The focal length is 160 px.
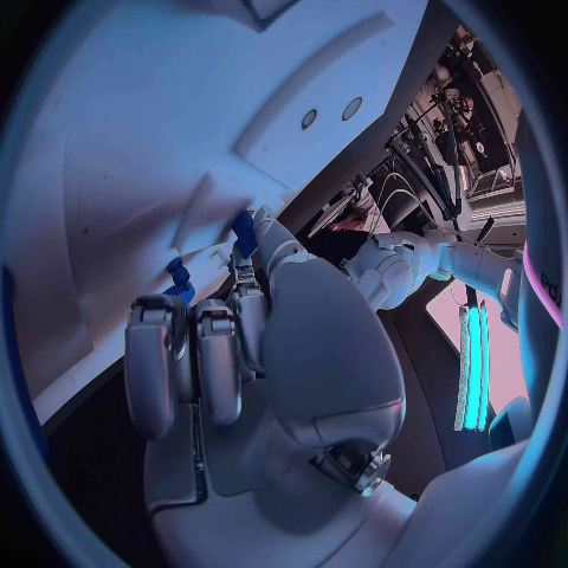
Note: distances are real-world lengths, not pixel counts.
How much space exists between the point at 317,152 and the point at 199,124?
0.117 meters

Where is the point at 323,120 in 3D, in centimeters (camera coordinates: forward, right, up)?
(8.8, 3.2, 9.3)

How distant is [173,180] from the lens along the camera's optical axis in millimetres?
61

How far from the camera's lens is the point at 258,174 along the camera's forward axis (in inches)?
4.25

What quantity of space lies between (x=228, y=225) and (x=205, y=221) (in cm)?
3.1

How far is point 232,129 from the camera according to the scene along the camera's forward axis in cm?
6.3

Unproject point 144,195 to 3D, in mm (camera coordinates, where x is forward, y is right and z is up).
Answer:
(53, -60, 32)

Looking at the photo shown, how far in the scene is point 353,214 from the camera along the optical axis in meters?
1.721

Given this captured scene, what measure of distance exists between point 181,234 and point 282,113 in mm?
84

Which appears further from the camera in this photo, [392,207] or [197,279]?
[392,207]

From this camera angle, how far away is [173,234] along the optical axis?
9.0 centimetres

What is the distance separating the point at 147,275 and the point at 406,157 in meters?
0.723

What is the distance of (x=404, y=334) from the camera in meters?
1.787

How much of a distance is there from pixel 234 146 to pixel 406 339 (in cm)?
247.3

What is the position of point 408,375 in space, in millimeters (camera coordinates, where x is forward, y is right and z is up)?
(1353, 1480, -843)

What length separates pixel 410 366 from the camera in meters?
1.416

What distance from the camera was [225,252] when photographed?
0.171 m

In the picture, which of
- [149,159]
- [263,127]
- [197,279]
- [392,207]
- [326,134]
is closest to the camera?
[149,159]

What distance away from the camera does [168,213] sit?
7.3cm

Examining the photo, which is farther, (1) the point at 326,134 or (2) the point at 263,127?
(1) the point at 326,134

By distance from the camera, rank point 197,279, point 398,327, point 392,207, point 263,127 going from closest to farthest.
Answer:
point 263,127 → point 197,279 → point 392,207 → point 398,327

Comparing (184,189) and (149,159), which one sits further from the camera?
(184,189)

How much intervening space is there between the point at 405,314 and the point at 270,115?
2.770 m
